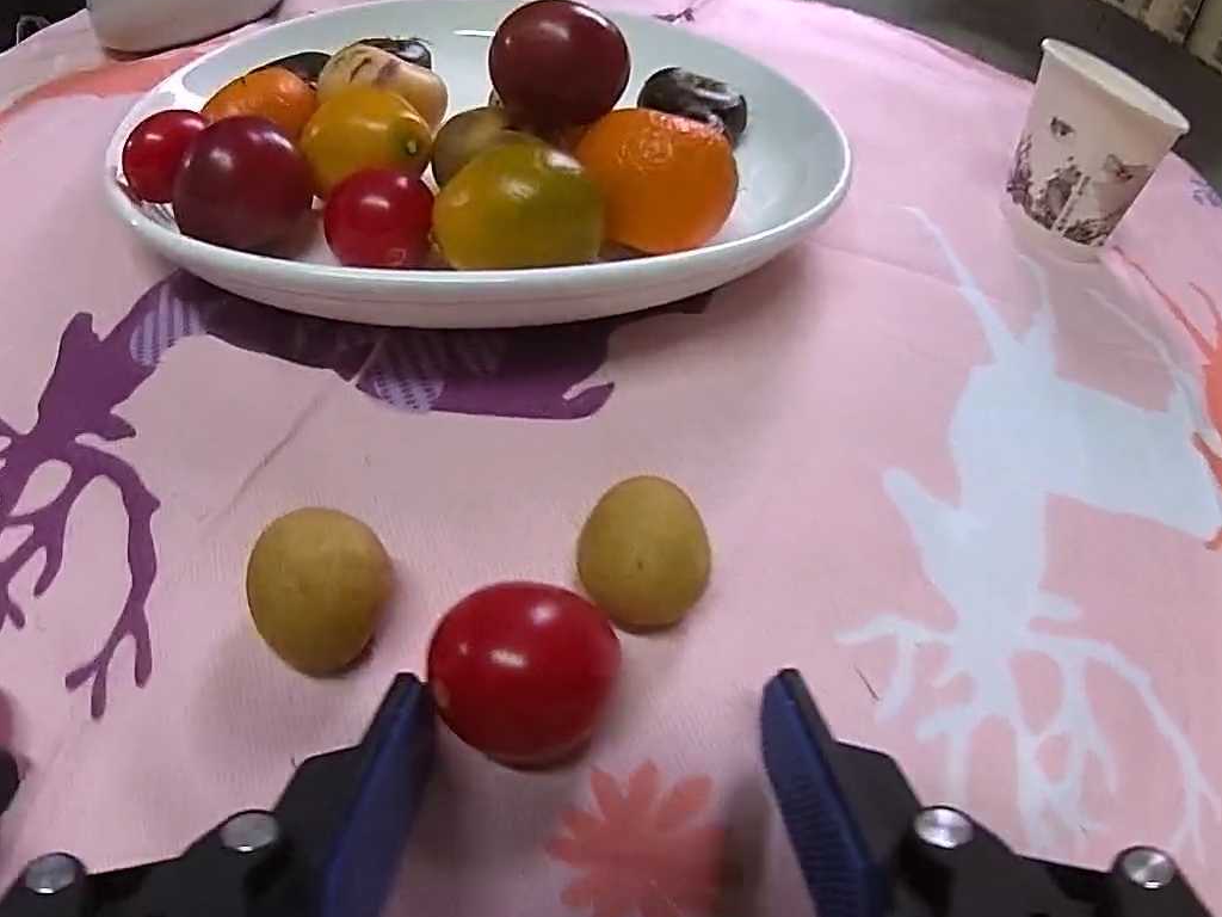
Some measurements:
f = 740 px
If the camera pans left, will the paper cup drift toward the middle of the frame?
A. yes
B. no

B.

Which side of the paper cup is the inner side, facing the red tomato near [520, 662], in the image, right or left?
A. right
B. left

B.

For the paper cup and the red tomato near [520, 662] to be equally far from the camera by moving only the paper cup, should the paper cup go toward the camera or away from the camera?
A. away from the camera
B. toward the camera

B.

If a gradient fades the image to black at its top edge, which of the paper cup or the red tomato near [520, 662] would be dimmed more?
A. the red tomato
B. the paper cup

B.

